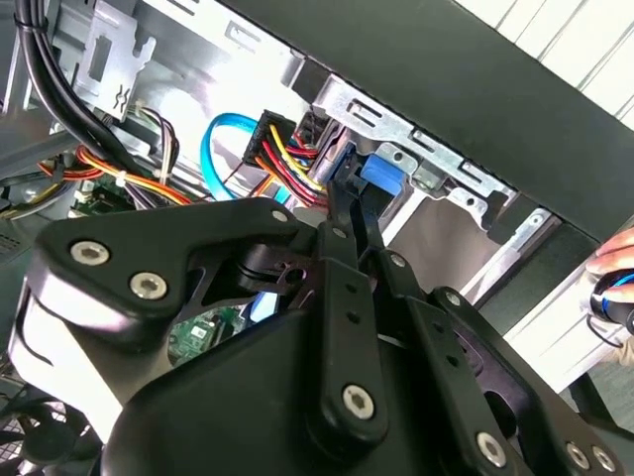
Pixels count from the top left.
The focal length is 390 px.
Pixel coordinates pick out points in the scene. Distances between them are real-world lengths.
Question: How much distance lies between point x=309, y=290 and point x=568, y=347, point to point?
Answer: ~40.5 centimeters

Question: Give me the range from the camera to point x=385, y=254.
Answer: About 12.6 centimeters from the camera.

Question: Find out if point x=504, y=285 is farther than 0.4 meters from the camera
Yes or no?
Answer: no

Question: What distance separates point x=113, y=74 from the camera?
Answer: I'd say 23.8 centimeters.

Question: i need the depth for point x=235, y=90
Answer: Approximately 29.5 centimeters.

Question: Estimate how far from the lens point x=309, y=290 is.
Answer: I'd say 9.7 centimeters.

